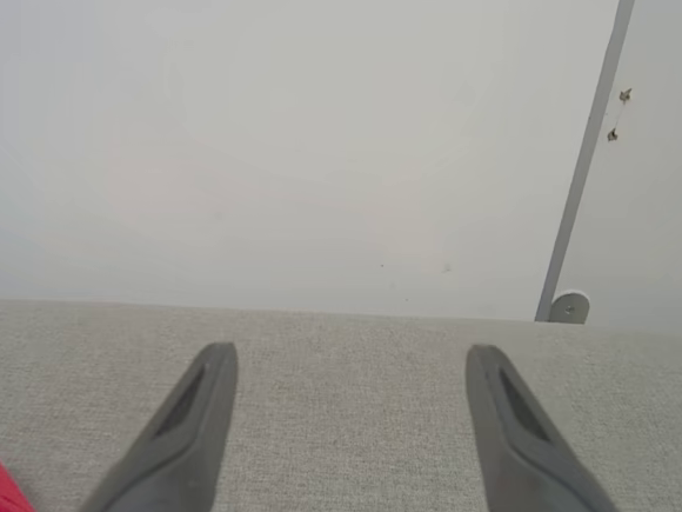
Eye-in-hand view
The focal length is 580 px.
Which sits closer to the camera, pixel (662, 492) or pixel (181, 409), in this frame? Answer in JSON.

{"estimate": "pixel (181, 409)"}

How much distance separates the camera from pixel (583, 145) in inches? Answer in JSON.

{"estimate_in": 20.5}

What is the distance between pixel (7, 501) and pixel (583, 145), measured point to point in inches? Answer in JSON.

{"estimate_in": 19.5}

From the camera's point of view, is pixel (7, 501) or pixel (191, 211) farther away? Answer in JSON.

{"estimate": "pixel (191, 211)"}

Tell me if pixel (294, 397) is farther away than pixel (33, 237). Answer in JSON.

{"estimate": false}

